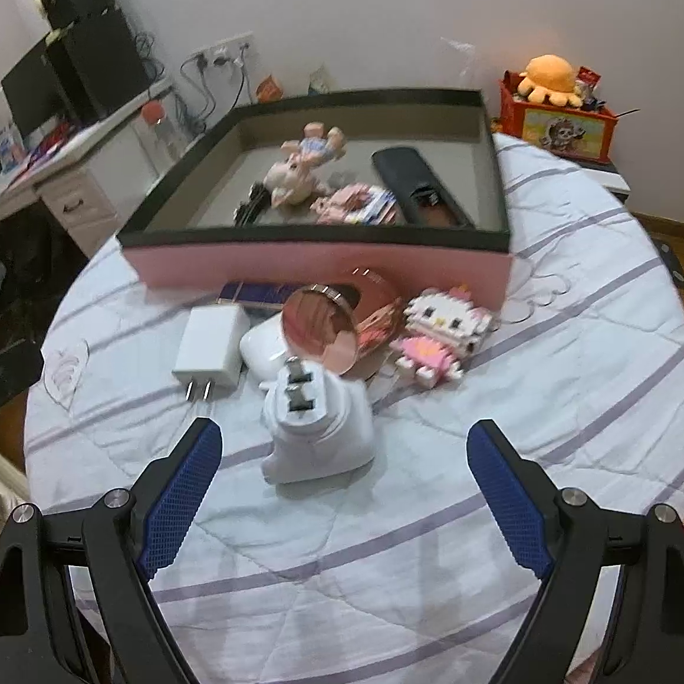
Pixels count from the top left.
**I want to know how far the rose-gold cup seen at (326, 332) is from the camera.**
17.6 cm.

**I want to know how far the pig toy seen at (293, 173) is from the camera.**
27.4 cm.

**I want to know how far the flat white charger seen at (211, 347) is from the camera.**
21.0 cm.

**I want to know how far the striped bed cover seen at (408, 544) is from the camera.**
14.3 cm.

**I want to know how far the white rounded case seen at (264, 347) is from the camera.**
20.5 cm.

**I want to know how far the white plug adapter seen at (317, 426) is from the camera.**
14.2 cm.

